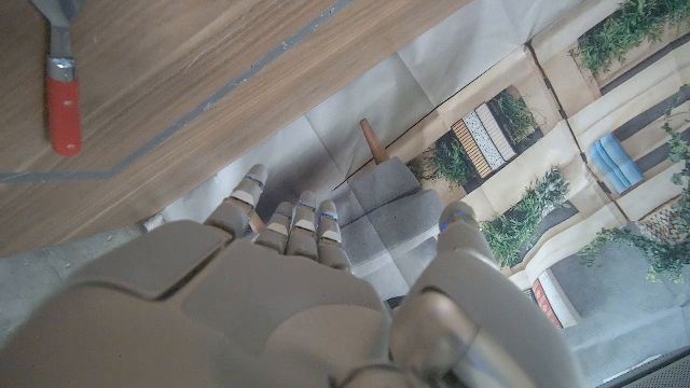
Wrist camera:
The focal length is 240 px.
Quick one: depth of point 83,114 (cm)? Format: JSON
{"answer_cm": 20.9}
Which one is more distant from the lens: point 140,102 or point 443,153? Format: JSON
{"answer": "point 443,153"}
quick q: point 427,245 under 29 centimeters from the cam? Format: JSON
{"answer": false}
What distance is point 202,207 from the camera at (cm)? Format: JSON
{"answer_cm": 58.9}
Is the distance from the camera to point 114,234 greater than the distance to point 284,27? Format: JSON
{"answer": true}
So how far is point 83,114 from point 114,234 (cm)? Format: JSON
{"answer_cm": 42.0}
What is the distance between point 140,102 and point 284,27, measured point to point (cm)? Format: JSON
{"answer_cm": 15.9}
